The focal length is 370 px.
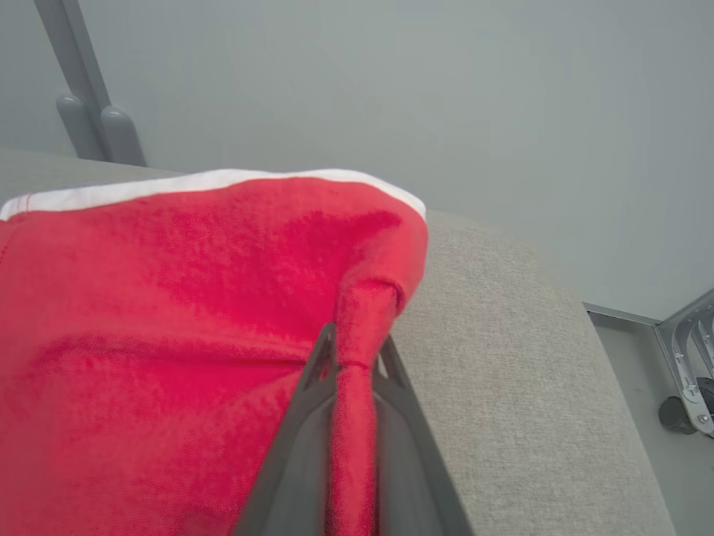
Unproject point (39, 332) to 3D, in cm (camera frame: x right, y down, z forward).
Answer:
(-12.6, 2.5, 13.8)

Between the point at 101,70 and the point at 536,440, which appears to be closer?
the point at 536,440

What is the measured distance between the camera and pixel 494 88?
42.9 centimetres

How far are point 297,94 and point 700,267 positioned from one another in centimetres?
67.9

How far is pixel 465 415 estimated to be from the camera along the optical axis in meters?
0.18

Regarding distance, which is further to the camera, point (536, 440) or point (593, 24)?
point (593, 24)

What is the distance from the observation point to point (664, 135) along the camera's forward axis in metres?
0.44

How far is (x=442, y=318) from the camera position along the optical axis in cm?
22.2

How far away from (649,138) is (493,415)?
1.473 ft

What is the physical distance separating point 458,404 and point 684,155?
49.2 cm

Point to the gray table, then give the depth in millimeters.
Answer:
[525, 357], 218 millimeters

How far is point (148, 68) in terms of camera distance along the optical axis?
0.43 meters

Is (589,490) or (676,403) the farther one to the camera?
(676,403)

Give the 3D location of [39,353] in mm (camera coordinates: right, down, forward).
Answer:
(-125, 33, 135)

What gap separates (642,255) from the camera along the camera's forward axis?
587mm

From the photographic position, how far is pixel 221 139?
19.59 inches

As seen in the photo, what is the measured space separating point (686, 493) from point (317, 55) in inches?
33.33

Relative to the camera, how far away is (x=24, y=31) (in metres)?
0.42
